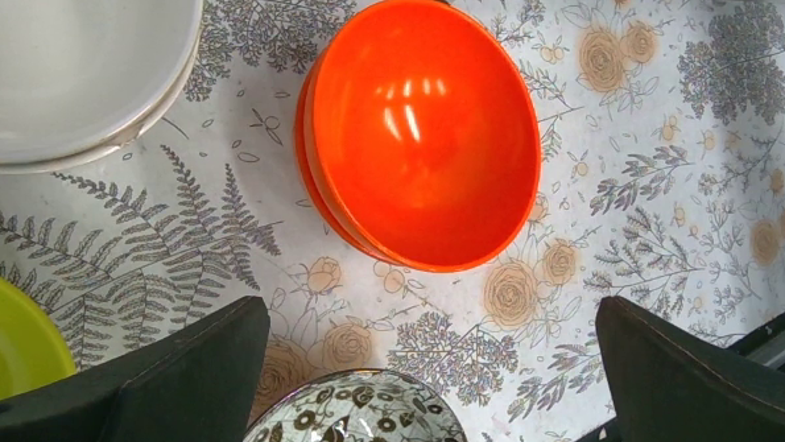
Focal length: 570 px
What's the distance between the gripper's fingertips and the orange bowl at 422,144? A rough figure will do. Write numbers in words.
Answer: Twelve centimetres
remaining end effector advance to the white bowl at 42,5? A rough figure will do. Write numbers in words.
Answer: Eleven centimetres
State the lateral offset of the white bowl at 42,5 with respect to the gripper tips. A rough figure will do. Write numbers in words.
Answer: Fourteen centimetres to the left
